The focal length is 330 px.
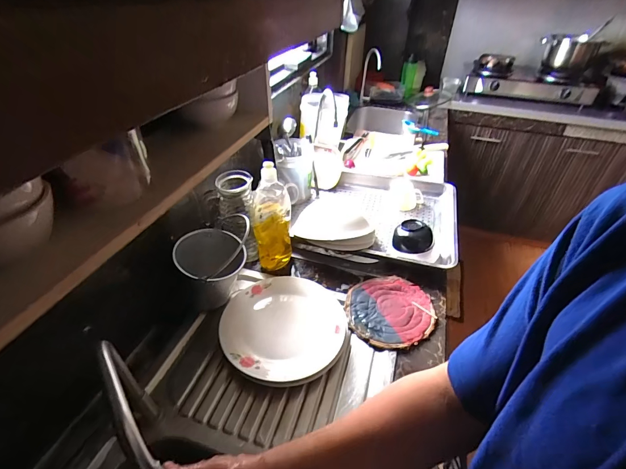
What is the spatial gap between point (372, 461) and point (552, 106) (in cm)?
206.2

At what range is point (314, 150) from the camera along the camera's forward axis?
1.12m

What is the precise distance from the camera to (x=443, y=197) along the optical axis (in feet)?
3.47

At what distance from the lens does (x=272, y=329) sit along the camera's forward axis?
653mm

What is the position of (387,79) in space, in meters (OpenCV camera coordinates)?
(0.432, -0.898, 1.929)

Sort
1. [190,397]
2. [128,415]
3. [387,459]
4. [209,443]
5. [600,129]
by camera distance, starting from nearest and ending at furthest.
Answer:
[128,415] → [387,459] → [209,443] → [190,397] → [600,129]

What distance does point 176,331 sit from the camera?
0.66 metres

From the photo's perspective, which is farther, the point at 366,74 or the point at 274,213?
the point at 366,74

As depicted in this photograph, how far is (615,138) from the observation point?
170.5cm

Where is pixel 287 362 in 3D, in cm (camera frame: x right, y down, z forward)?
(-4.6, 23.1, 60.3)

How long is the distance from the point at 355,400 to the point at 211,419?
248 millimetres

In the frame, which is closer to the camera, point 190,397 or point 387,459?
point 387,459

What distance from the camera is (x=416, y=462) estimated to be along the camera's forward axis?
0.37 metres

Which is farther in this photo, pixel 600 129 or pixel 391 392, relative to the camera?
pixel 600 129

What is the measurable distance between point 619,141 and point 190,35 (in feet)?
6.93

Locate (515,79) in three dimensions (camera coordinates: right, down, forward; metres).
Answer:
(1.131, -0.868, 1.865)

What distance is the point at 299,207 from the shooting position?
1068mm

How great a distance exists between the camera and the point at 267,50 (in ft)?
1.62

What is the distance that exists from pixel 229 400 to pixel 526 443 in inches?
19.34

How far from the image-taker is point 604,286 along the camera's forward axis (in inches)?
8.55

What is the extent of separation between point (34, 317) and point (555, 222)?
2.32m

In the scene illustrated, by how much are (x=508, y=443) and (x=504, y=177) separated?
79.28 inches

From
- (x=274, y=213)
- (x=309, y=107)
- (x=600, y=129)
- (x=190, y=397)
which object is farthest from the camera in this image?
(x=600, y=129)
